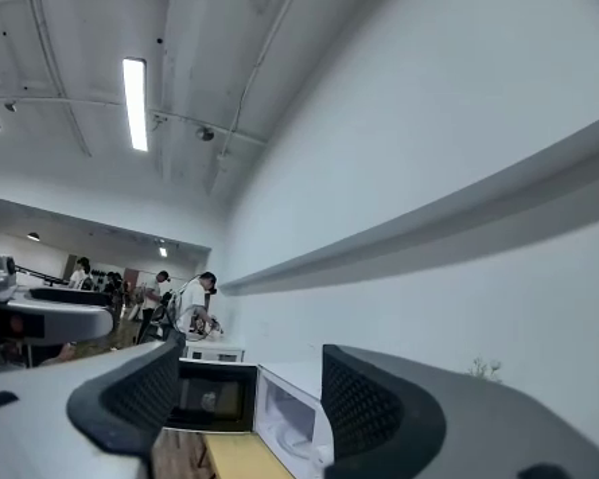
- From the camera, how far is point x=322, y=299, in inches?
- around 44.7 inches
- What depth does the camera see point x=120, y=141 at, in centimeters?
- around 218.2 centimeters
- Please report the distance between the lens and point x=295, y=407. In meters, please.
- around 0.611 meters
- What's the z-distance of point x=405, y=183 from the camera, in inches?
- around 26.6 inches
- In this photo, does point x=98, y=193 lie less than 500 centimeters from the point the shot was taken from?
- yes
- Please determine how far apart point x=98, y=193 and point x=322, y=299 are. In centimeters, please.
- around 356.9 centimeters
